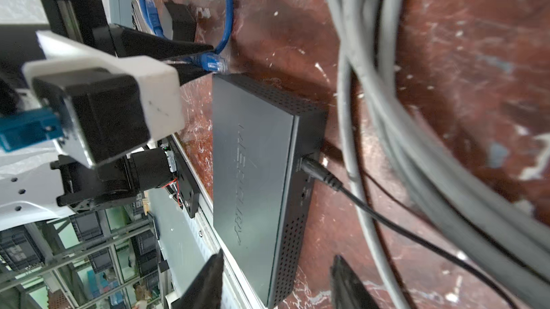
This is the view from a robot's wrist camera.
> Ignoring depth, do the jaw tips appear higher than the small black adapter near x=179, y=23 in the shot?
no
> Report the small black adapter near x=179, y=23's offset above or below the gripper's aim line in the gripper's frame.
up: 78 mm
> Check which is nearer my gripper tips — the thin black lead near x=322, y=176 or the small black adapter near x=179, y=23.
thin black lead
